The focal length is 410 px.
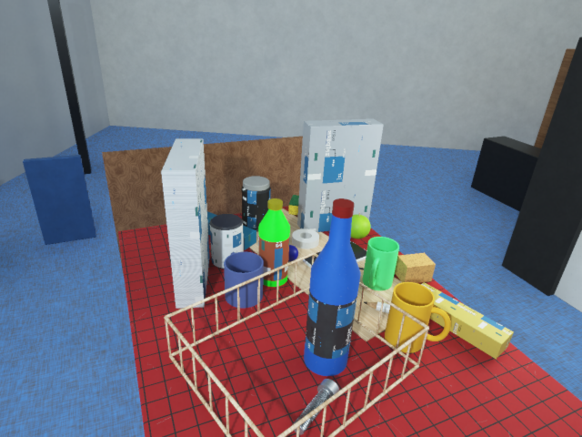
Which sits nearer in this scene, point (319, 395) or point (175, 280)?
point (319, 395)

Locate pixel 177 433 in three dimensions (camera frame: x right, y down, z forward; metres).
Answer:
(-0.161, 0.306, 0.582)

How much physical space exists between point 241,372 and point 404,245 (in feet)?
6.314

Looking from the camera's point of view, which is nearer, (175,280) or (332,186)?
(175,280)

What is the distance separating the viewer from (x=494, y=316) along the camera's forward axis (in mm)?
1910

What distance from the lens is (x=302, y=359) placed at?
2.346 ft

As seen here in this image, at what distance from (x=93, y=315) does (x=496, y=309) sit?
6.102 feet

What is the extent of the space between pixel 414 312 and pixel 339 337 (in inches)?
5.75

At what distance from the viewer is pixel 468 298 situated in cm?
202.3

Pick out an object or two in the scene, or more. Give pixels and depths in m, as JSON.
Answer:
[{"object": "mug", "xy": [234, 279], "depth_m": 0.797}, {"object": "box", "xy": [415, 268], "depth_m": 0.901}]

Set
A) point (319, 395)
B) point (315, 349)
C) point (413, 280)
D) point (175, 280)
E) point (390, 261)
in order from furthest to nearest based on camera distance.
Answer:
point (413, 280) > point (390, 261) > point (175, 280) > point (315, 349) > point (319, 395)

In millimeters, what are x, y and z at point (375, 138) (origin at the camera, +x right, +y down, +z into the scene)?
(212, -200, 1030)

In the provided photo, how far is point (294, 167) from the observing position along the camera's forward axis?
1.442 meters

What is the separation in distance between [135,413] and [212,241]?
32.84 inches

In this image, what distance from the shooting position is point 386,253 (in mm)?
849

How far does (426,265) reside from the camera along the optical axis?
906 mm

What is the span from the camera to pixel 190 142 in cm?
82.4

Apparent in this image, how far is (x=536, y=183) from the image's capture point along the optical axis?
202.7 cm
